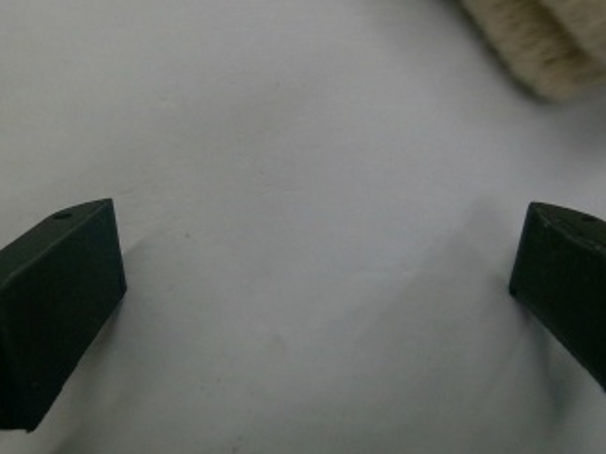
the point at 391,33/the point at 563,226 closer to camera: the point at 563,226
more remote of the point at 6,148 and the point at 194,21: the point at 194,21
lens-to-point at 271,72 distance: 12.7 centimeters
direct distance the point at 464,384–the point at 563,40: 9.7 centimeters
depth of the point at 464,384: 9.2 centimeters
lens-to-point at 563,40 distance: 11.5 centimeters
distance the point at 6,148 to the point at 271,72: 7.9 centimeters
